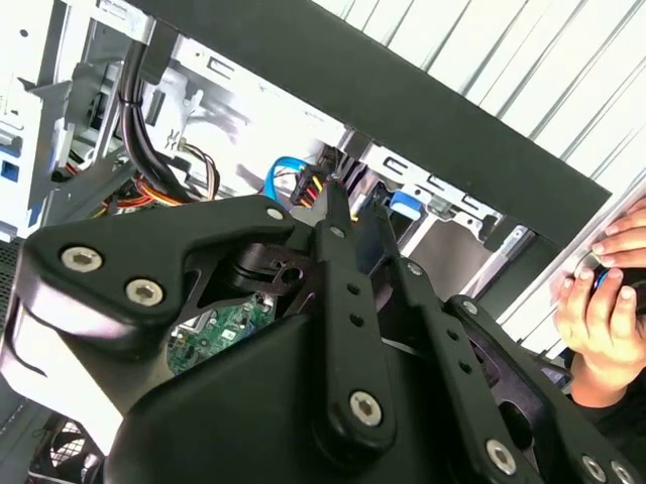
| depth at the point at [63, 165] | 8 in. |
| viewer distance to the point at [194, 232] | 3 in. |
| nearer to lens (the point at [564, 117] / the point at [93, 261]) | The point at [93, 261]. |
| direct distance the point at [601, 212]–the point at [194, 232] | 17 in. |
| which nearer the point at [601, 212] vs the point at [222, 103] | The point at [222, 103]. |
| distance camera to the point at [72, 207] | 10 in. |
